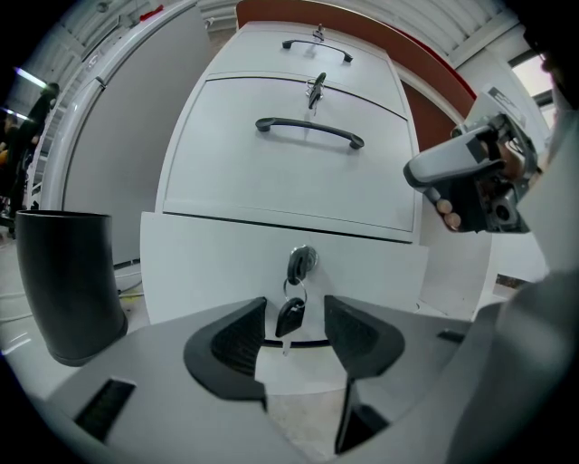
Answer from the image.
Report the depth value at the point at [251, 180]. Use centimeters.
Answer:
about 12.5 cm
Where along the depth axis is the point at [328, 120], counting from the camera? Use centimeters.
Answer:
about 13.0 cm
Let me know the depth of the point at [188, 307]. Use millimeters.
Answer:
about 122 mm
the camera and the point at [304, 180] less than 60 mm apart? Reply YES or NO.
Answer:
NO
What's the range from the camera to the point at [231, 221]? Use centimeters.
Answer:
about 12.4 cm
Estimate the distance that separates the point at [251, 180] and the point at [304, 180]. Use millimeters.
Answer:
about 52 mm
